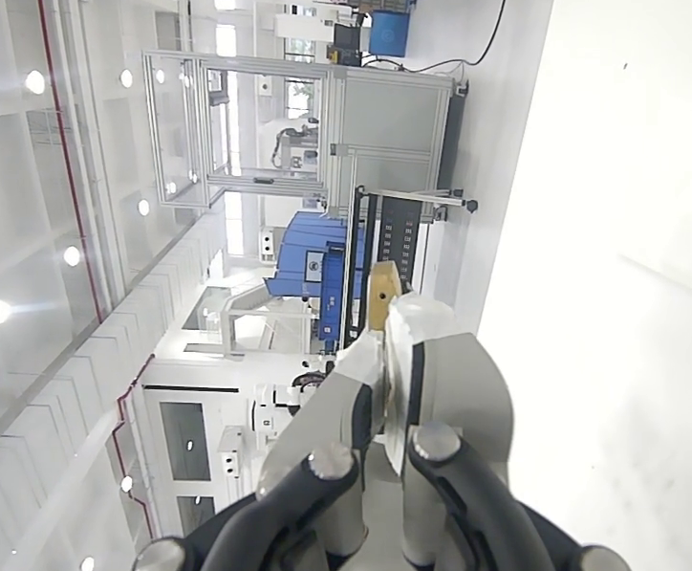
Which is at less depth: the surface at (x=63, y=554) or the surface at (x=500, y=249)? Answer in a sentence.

Of the surface at (x=63, y=554) and the surface at (x=500, y=249), the lower depth value goes to the surface at (x=500, y=249).

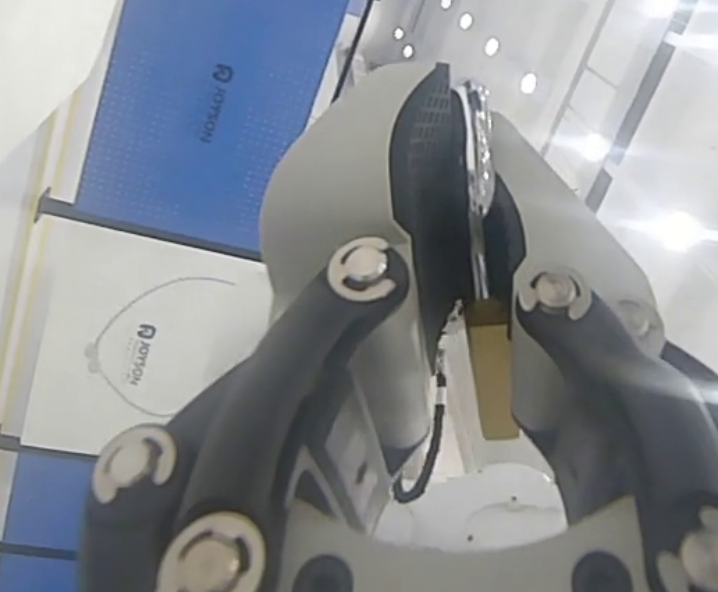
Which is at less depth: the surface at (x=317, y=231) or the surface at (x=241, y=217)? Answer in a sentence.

Of the surface at (x=317, y=231) and the surface at (x=241, y=217), the lower depth value goes to the surface at (x=317, y=231).

